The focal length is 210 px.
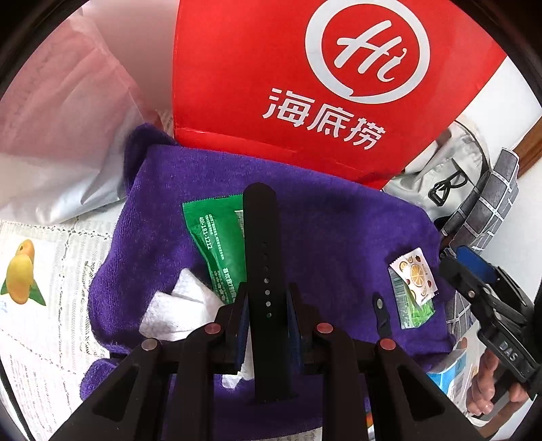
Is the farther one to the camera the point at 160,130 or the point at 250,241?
the point at 160,130

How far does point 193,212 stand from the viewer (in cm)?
15.4

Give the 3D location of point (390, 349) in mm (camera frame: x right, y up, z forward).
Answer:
(46, -42, 60)

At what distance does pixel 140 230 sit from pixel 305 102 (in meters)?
0.14

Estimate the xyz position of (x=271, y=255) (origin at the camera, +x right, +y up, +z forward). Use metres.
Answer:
(0.002, -0.010, 0.112)

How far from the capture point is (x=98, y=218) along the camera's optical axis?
0.448ft

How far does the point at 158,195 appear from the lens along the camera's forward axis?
5.38 inches

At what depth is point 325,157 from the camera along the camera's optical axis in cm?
16.5

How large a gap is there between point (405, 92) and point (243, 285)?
17.0 cm

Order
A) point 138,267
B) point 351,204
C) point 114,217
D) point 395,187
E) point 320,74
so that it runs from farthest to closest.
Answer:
point 395,187
point 351,204
point 114,217
point 138,267
point 320,74

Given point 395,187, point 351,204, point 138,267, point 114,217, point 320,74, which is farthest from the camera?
point 395,187

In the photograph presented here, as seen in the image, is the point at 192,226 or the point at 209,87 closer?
the point at 209,87

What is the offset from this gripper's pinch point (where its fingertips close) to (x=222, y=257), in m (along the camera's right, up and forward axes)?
(-0.033, 0.019, 0.019)

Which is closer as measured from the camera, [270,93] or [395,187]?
[270,93]

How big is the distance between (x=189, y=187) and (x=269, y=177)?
6.6 centimetres

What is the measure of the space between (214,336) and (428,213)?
0.30m

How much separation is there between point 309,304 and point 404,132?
6.60 inches

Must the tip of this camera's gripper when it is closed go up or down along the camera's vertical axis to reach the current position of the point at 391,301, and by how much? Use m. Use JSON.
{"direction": "down", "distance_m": 0.036}

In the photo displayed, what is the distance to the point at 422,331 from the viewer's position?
17.8 cm

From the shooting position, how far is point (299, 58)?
86 millimetres

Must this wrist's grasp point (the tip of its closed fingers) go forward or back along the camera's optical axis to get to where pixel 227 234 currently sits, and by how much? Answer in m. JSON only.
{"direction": "forward", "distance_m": 0.025}

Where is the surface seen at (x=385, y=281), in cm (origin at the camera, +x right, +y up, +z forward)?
(12.8, -4.9, 19.7)

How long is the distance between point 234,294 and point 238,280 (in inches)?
0.42

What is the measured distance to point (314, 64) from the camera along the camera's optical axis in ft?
0.29

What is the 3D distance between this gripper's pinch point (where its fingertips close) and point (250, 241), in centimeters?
3.8

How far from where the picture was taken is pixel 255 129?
0.14m

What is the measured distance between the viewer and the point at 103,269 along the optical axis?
99 millimetres
